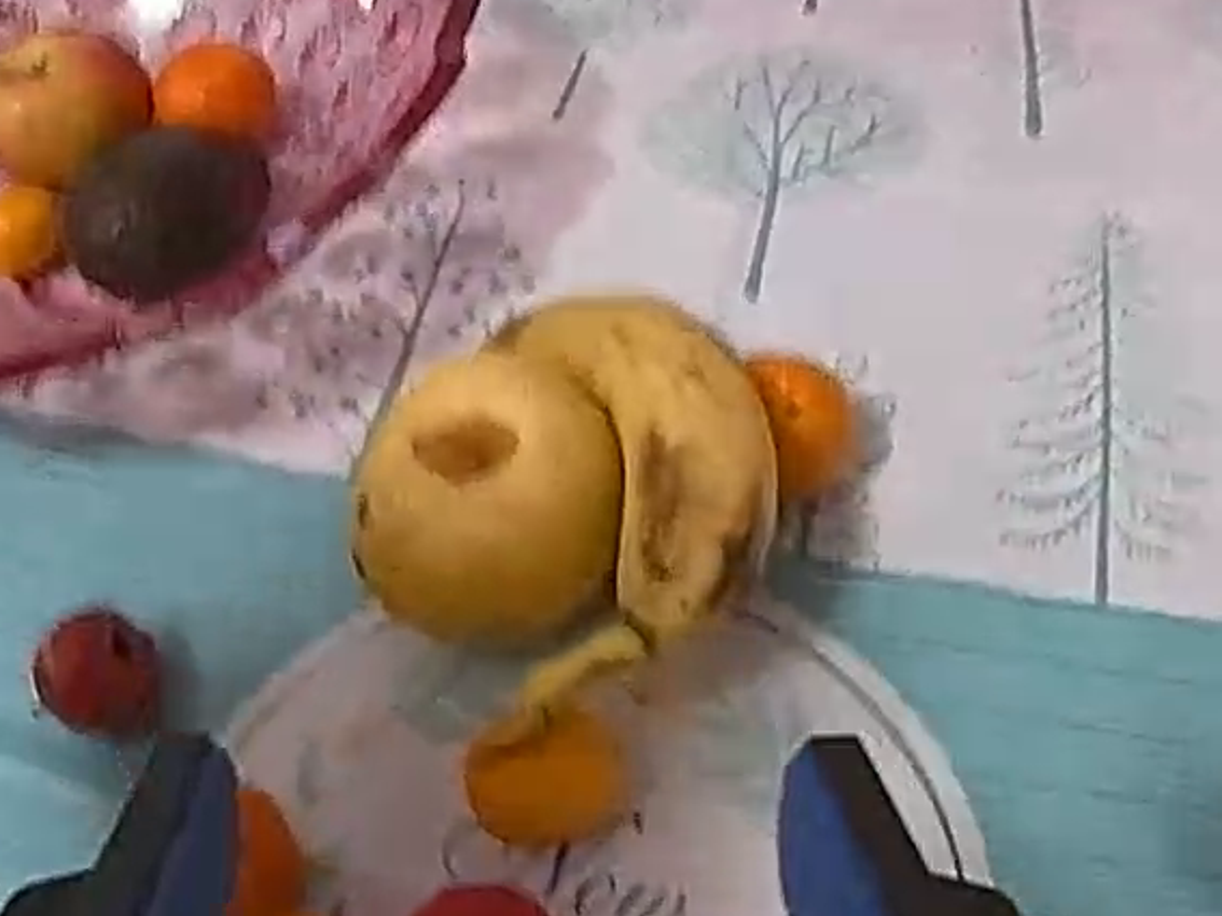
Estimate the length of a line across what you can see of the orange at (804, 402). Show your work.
Actual span ≈ 3.6 cm
Edges: (791, 355), (828, 490)
Span in the image = sqrt((828 - 791)^2 + (490 - 355)^2) = 140 px
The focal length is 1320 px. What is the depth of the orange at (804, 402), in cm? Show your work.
Distance = focal length * actual span / span in the image = 1320 * 3.6 / 140 = 33.9 cm
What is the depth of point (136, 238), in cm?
39.1
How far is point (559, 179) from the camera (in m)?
0.444
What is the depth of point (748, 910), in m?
0.281
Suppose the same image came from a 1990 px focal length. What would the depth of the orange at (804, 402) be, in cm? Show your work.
Distance = focal length * actual span / span in the image = 1990 * 3.6 / 140 = 51.2 cm
